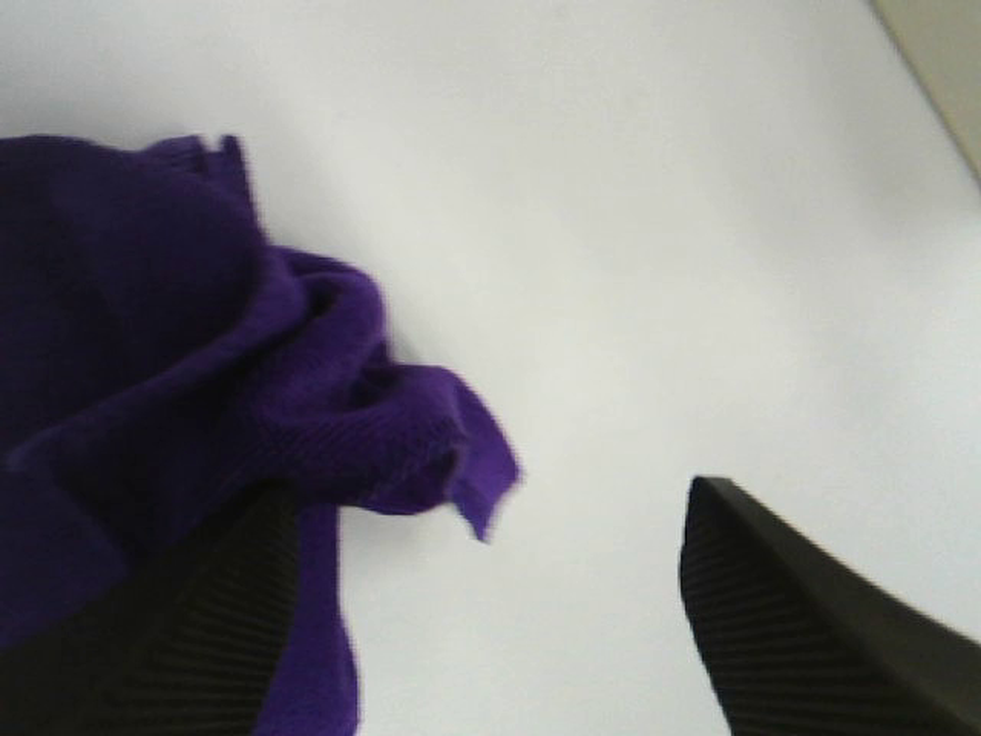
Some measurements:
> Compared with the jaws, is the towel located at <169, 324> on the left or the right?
left
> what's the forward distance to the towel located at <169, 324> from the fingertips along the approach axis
1.4 in
